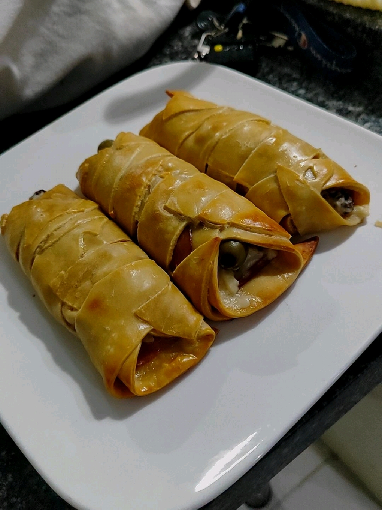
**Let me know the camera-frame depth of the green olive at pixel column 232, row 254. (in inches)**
13.8 inches

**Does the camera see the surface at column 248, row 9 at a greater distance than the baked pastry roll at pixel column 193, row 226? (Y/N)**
Y

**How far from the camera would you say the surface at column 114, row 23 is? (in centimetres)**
47.7 centimetres

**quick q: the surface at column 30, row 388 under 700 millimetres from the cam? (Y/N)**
Y

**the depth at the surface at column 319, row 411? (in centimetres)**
33.7 centimetres

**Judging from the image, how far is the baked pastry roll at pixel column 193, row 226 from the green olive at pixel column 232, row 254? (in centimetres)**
2.5 centimetres

